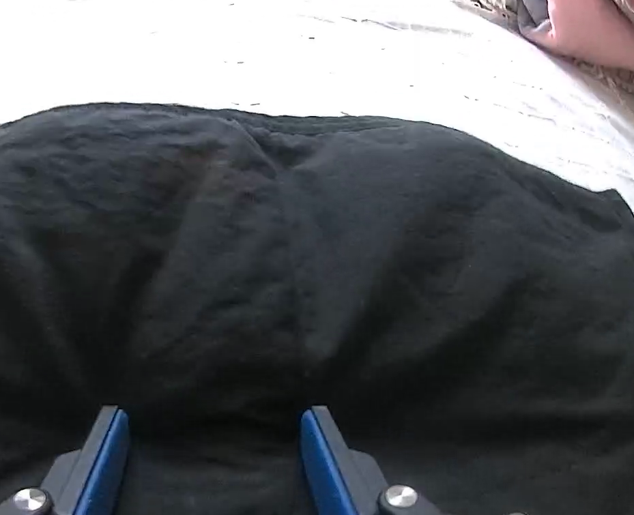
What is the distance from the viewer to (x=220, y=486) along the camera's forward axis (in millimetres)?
92

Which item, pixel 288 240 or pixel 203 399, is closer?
pixel 203 399

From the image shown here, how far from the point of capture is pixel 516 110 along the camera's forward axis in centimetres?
36.1

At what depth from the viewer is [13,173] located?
11.8 cm

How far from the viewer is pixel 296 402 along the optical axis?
0.355 feet

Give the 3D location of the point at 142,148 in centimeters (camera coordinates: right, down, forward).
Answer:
(-6.0, -4.1, 13.8)

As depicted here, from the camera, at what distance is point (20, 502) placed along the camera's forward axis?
53 millimetres

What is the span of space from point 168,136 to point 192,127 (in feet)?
0.04

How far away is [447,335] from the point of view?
0.12 m

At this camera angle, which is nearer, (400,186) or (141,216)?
(141,216)

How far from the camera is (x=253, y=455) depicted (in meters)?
0.10

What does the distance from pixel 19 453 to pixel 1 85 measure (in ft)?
0.96

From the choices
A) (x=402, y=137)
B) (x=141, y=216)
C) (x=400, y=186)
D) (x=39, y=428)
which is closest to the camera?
(x=39, y=428)

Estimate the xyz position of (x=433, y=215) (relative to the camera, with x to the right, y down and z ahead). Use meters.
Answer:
(0.042, -0.015, 0.147)

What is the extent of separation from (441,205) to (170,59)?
0.24 m

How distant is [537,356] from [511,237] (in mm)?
46

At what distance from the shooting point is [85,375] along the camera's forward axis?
0.10m

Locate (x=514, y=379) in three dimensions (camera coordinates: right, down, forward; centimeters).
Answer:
(6.7, 3.6, 12.4)

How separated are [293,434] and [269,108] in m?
0.21

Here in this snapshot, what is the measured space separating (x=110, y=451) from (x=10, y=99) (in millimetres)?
274

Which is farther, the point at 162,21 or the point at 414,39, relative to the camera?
the point at 414,39

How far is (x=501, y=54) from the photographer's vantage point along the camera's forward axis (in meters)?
0.47

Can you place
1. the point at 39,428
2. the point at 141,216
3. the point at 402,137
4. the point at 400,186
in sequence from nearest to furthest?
the point at 39,428
the point at 141,216
the point at 400,186
the point at 402,137
